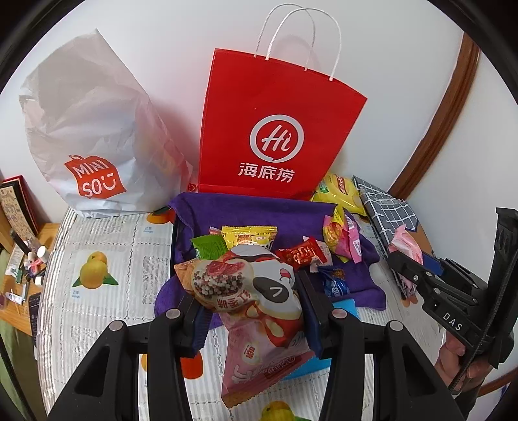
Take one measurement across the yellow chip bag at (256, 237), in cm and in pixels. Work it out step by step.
Real span ≈ 6.6 cm
Edges: (223, 237), (275, 237)
Apparent span = 275 - 223 = 52 px
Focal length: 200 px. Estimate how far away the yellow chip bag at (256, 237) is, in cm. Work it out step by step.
Distance = focal length · real span / apparent span = 200 · 6.6 / 52 = 25.4 cm
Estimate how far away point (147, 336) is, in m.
0.064
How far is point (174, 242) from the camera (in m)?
0.268
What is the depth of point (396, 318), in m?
0.301
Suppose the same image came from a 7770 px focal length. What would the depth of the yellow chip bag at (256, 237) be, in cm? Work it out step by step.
Distance = focal length · real span / apparent span = 7770 · 6.6 / 52 = 986.2 cm
